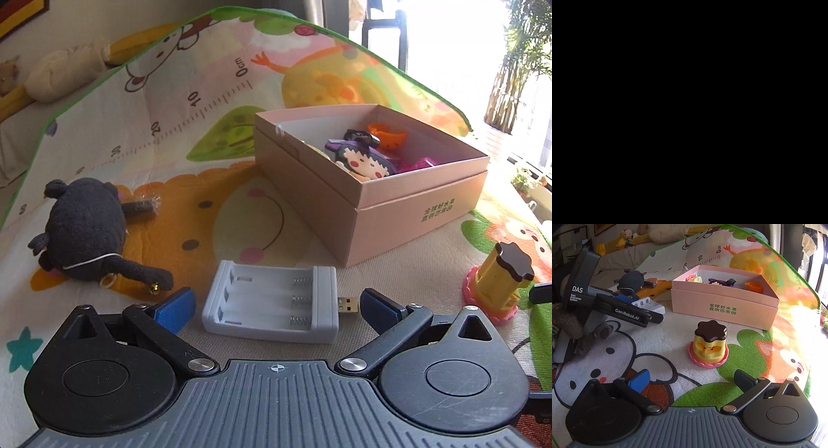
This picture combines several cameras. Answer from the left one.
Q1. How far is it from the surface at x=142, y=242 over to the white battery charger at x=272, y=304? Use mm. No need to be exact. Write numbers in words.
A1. One hundred thirty-seven millimetres

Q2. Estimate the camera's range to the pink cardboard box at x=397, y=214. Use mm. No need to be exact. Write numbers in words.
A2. One hundred sixty-four millimetres

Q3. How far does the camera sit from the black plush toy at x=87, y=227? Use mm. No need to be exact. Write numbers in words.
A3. One hundred forty-eight millimetres

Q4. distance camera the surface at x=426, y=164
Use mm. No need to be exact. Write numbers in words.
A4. Two hundred twenty-four millimetres

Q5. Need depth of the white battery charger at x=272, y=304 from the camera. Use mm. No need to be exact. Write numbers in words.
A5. One hundred fifty-one millimetres

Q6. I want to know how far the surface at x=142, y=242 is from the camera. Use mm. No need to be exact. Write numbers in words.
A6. Two hundred twelve millimetres

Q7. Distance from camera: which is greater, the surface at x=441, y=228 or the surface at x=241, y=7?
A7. The surface at x=241, y=7

